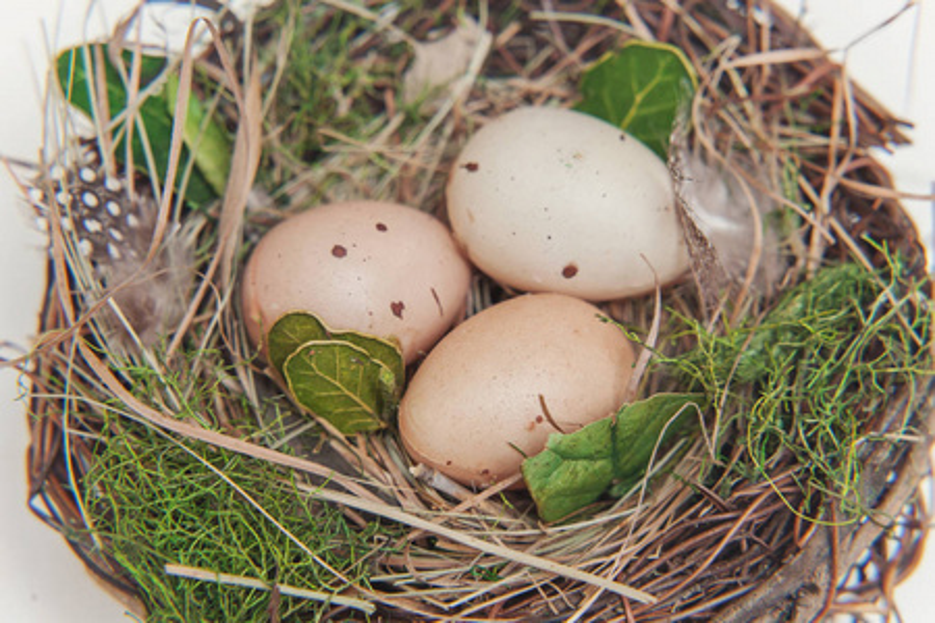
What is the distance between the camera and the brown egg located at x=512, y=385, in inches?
about 9.3 inches
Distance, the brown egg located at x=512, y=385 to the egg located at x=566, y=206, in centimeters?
about 4.1 centimeters
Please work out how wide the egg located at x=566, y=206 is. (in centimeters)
about 4.0 centimeters
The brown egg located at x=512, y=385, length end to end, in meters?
about 0.050 meters
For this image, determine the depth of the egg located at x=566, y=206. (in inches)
about 9.7 inches
